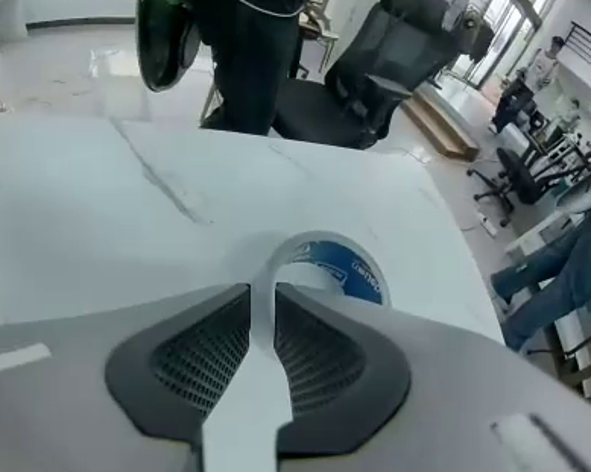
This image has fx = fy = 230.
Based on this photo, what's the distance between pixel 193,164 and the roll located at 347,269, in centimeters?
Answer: 17
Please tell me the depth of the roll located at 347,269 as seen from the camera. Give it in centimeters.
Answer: 19
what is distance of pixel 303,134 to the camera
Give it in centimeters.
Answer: 83
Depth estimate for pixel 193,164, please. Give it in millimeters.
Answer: 206
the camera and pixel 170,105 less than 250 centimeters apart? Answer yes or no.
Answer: Yes.
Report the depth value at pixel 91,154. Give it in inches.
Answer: 7
